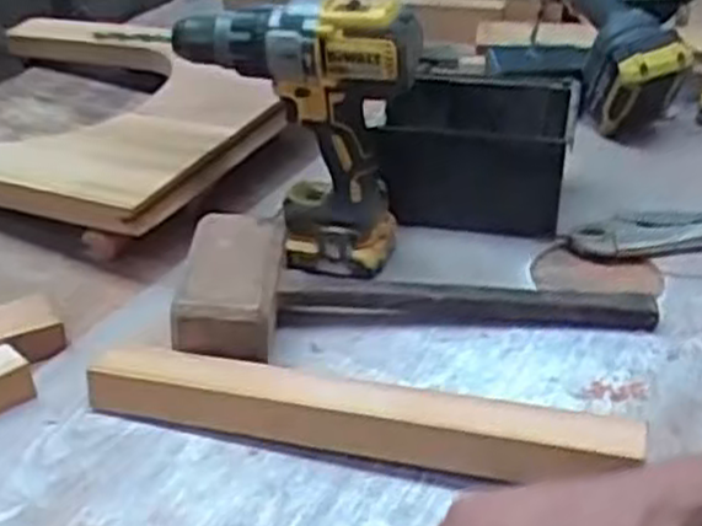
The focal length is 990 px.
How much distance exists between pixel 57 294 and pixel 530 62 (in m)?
0.58

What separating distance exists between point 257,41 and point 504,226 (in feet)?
0.95

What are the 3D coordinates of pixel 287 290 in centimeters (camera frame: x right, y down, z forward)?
(-5.3, 2.3, 80.8)

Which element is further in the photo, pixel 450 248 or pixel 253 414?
pixel 450 248

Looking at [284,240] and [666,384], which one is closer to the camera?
[666,384]

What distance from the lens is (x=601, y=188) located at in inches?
42.38

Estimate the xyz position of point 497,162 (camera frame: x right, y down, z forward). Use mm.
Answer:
(132, -91, 901)

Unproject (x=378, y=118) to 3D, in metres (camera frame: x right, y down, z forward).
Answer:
(0.027, -0.146, 1.002)

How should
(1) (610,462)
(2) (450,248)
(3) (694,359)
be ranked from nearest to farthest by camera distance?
(1) (610,462), (3) (694,359), (2) (450,248)

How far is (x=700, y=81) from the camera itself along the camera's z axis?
43.99 inches

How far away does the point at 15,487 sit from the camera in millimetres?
681

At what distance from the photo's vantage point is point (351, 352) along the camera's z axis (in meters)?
0.79

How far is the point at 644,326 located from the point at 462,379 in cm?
16.1

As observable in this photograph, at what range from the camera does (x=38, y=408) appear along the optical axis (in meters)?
0.75

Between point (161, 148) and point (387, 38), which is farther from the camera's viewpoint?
point (161, 148)

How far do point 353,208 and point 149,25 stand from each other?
686 mm

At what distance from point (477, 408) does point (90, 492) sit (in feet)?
0.90

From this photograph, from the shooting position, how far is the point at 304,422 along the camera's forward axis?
2.239ft

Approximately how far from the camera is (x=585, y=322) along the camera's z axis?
821 millimetres

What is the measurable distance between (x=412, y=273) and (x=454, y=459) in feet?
0.74

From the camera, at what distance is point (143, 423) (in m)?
0.72

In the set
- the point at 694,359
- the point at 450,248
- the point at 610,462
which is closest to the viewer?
the point at 610,462

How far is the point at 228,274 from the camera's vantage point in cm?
83.0
